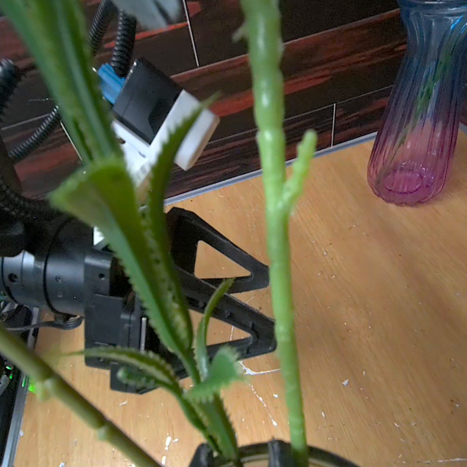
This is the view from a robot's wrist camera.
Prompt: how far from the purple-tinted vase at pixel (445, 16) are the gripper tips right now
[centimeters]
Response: approximately 41.3 cm

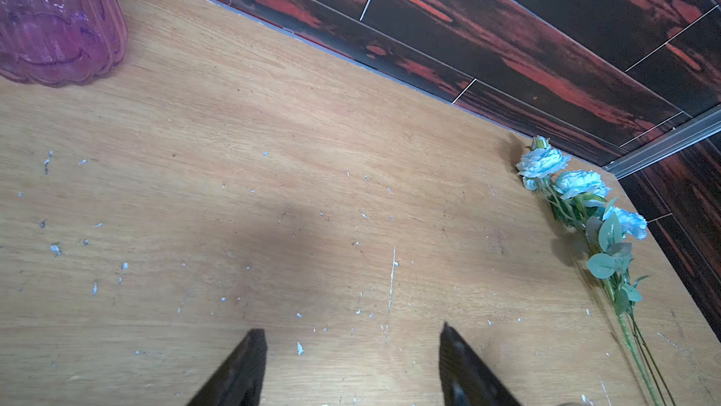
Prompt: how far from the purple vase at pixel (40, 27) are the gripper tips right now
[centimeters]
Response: approximately 27.4 cm

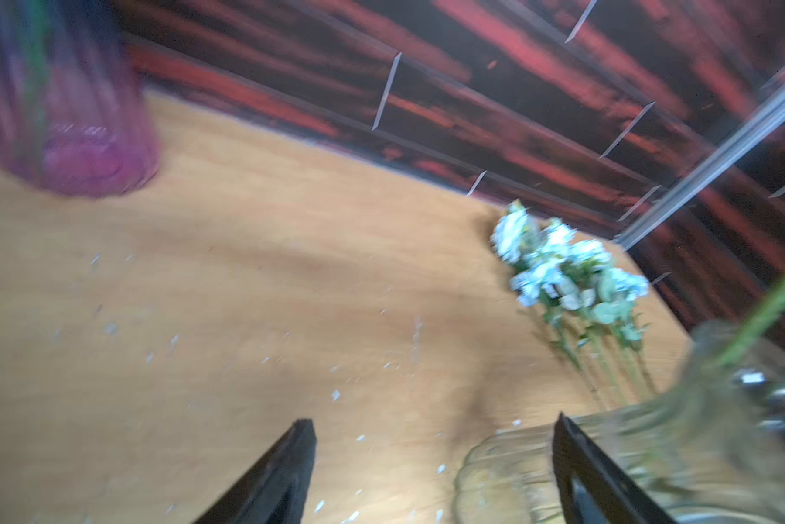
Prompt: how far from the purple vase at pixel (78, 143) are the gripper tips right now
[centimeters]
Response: approximately 34.2 cm

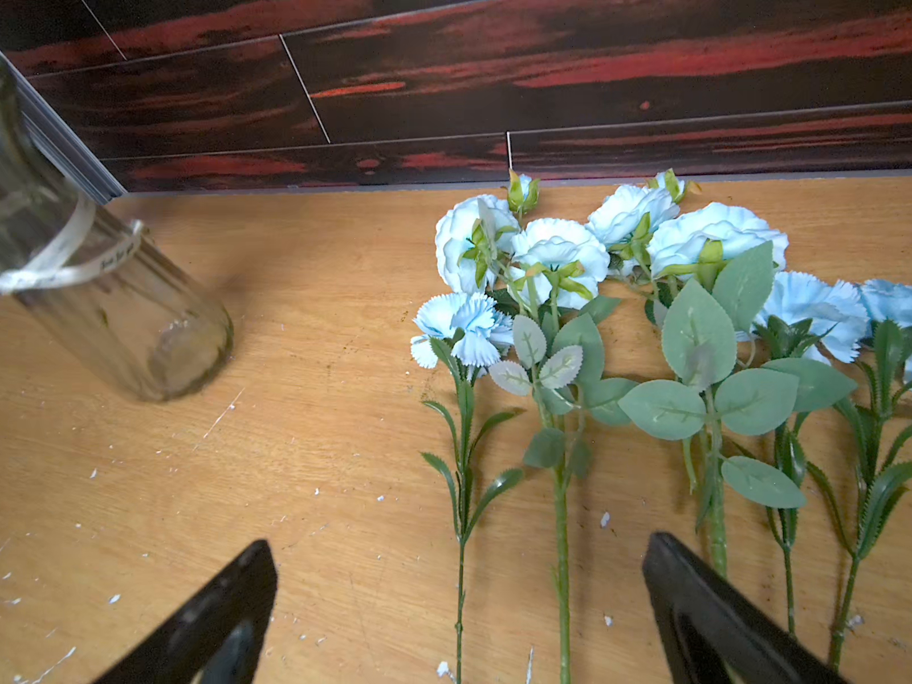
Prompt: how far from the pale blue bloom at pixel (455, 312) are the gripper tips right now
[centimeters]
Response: approximately 17.5 cm

